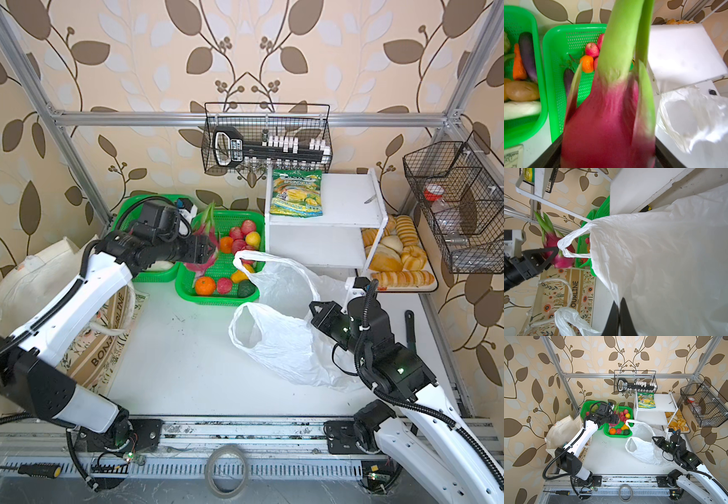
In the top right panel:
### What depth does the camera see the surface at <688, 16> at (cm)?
62.9 cm

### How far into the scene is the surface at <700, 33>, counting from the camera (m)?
0.366 m

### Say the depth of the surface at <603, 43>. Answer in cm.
7.1 cm

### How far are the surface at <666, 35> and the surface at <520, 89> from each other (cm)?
44.8 cm

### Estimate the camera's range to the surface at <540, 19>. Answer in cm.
32.0 cm

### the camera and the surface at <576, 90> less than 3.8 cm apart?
no

